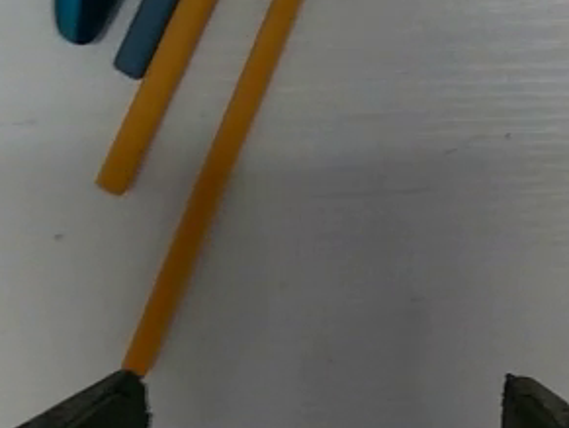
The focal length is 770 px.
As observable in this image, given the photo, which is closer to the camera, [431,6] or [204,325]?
[431,6]

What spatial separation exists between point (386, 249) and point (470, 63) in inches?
1.91

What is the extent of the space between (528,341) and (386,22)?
0.09m

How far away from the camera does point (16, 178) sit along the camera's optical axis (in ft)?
0.63

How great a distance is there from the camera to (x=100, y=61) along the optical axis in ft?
0.59

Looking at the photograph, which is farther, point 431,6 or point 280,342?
point 280,342

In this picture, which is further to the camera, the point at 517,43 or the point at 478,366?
the point at 478,366

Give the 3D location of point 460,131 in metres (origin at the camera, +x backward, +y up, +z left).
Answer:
(-0.178, 0.019, -0.041)

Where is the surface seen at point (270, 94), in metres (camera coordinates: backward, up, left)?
(-0.179, 0.027, 0.003)

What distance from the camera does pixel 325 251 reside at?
19.2cm

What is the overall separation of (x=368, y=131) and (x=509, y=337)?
6.7cm

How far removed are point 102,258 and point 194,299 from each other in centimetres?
2.5

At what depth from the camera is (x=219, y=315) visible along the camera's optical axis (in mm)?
202

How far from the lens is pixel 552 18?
0.17 m

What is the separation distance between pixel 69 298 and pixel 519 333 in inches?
4.65

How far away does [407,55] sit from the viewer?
0.17 meters

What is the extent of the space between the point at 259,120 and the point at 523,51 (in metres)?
0.06

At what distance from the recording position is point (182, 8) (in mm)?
172

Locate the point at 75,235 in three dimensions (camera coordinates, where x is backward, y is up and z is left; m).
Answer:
(-0.197, -0.006, 0.052)

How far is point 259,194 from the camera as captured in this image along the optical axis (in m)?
0.19

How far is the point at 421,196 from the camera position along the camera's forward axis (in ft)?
0.61
